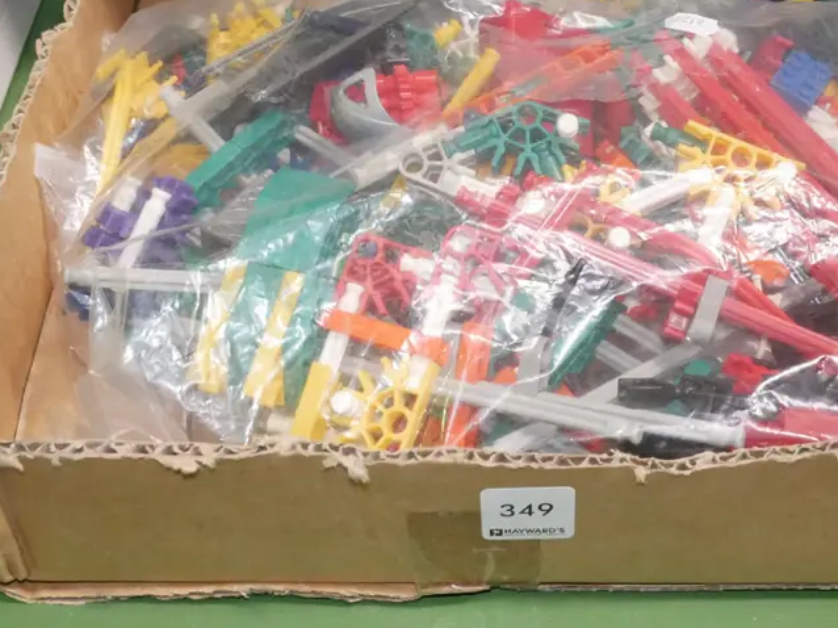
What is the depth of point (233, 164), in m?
0.41
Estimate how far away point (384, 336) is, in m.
0.40
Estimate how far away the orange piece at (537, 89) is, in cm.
45.1
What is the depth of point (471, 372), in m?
0.39
